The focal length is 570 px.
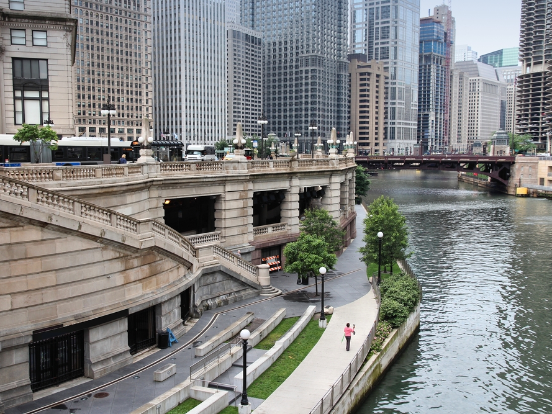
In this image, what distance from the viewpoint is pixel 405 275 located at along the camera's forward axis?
4041 centimetres

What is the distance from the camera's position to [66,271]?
22.7 meters

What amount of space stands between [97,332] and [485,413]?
18259 mm

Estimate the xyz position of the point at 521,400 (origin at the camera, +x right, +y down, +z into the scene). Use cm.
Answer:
(1218, 957, 2844)

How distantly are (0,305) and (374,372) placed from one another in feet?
57.0

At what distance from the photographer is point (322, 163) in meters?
50.2

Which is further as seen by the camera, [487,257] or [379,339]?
[487,257]

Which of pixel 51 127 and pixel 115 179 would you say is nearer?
pixel 115 179

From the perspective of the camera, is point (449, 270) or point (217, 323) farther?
point (449, 270)

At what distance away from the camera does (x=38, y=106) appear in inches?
1470

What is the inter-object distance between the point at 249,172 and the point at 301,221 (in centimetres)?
626

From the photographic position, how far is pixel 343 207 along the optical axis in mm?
57901

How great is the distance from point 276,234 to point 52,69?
20.0 metres

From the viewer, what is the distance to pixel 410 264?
2224 inches

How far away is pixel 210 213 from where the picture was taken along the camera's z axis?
42535 millimetres

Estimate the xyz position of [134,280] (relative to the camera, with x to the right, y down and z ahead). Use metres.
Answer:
(-6.56, 3.42, 26.23)

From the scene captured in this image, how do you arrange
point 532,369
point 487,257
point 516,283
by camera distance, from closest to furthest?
point 532,369 < point 516,283 < point 487,257

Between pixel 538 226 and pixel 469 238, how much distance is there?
15.3 metres

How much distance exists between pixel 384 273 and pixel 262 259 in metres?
9.65

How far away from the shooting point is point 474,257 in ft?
197

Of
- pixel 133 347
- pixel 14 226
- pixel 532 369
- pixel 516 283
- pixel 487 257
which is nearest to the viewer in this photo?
pixel 14 226

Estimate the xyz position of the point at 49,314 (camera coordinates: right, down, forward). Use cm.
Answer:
(-893, 423, 2225)

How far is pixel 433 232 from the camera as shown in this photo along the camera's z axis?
75812mm
